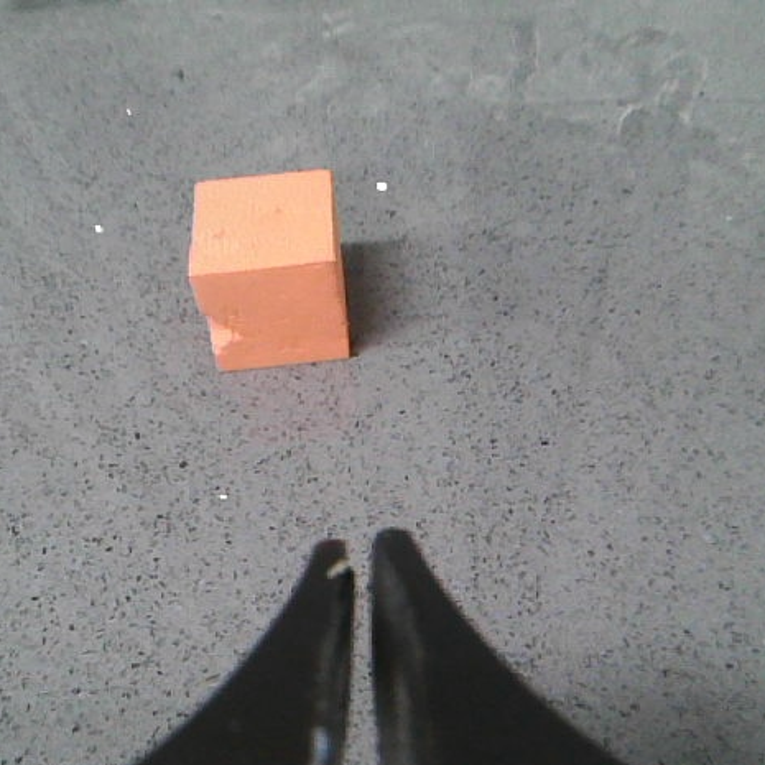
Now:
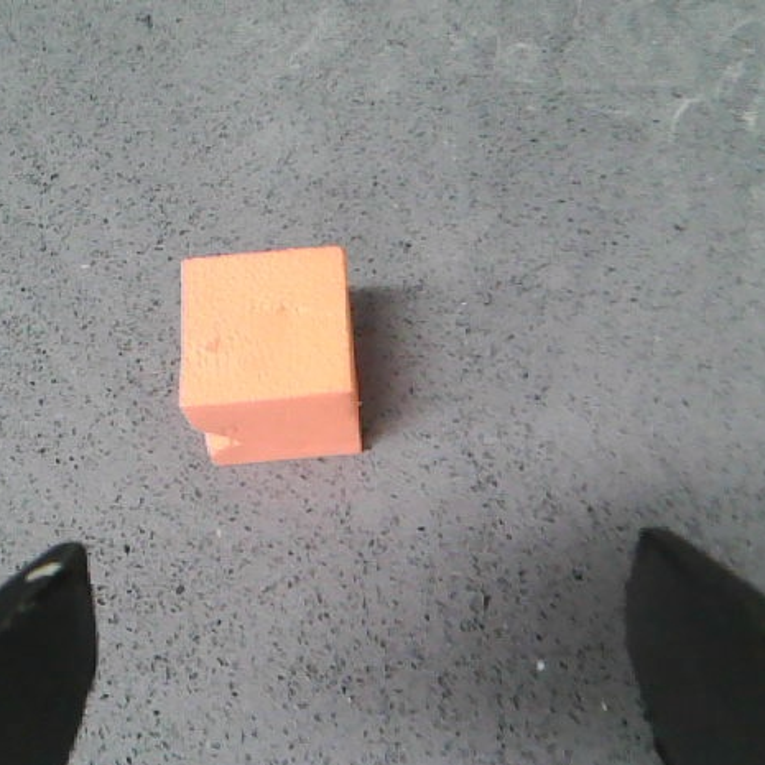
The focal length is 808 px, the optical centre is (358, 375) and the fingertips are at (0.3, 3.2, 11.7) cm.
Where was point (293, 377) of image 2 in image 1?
[285, 252]
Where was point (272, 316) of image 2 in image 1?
[269, 215]
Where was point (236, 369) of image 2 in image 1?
[237, 248]
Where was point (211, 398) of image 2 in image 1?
[215, 268]
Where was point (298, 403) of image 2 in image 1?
[289, 275]
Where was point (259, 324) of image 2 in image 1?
[258, 220]
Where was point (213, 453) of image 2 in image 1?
[217, 353]
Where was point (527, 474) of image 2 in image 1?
[497, 368]
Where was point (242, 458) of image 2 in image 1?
[243, 360]
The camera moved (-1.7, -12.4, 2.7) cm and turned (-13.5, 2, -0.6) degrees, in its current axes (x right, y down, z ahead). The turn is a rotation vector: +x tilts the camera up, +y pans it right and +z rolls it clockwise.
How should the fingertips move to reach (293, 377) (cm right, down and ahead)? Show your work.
In image 1: (285, 252)
Lens distortion: small
With the camera's turn undone = (285, 252) rotated by (13.5, -2, 0.6) degrees = (253, 44)
Shift in y = 44 - 377 = -333 px
Pixels from centre = 44 - 375 = -331 px
Depth = (focal length · move down - pixels from centre · move ahead) / shift = (808 · (-12.4) - (-331) · 2.7) / (-333) = (-10019.2 - (-893.7)) / (-333) = -9125.5 / (-333) = 27.4 cm
Right of the camera = (x - centre x) · depth / focal length = (293 - 358) · 27.4 / 808 = -2.2 cm
Down from the camera = (y - centre y) · depth / focal length = (377 - 375) · 27.4 / 808 = 0.1 cm
Offset = (right, down, depth) - fingertips = (-2.2, 0.1, 27.4) - (0.3, 3.2, 11.7) = (-2.5, -3.1, 15.7) cm
Between the fingers? no
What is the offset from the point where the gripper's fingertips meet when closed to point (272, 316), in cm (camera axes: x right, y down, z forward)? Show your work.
In image 1: (269, 215)
Lens distortion: small
With the camera's turn undone = (269, 215) rotated by (13.5, -2, 0.6) degrees = (235, 1)
Shift in y = 1 - 316 = -315 px
Pixels from centre = 1 - 375 = -374 px
Depth = (focal length · move down - pixels from centre · move ahead) / shift = (808 · (-12.4) - (-374) · 2.7) / (-315) = (-10019.2 - (-1009.8)) / (-315) = -9009.4 / (-315) = 28.6 cm
Right of the camera = (x - centre x) · depth / focal length = (272 - 358) · 28.6 / 808 = -3.0 cm
Down from the camera = (y - centre y) · depth / focal length = (316 - 375) · 28.6 / 808 = -2.1 cm
Offset = (right, down, depth) - fingertips = (-3.0, -2.1, 28.6) - (0.3, 3.2, 11.7) = (-3.3, -5.3, 16.9) cm
Between the fingers? no
